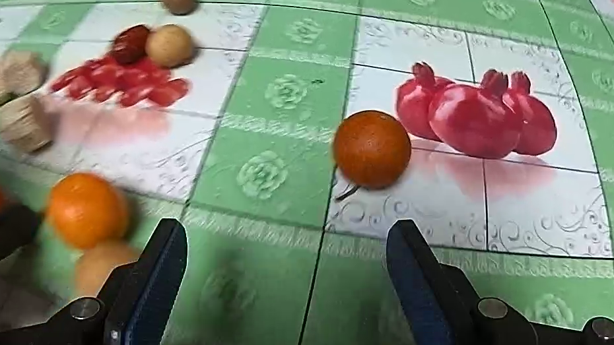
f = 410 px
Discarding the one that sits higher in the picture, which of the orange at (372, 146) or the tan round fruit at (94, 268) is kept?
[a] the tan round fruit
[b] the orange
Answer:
[a]
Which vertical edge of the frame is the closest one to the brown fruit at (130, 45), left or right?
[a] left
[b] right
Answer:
[a]
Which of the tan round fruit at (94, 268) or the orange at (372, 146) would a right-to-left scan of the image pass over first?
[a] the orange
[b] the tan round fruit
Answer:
[a]
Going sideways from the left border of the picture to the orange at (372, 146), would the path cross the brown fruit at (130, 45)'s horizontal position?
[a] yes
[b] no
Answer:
[a]
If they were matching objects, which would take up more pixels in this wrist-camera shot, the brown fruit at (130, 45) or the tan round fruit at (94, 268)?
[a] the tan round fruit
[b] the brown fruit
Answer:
[a]
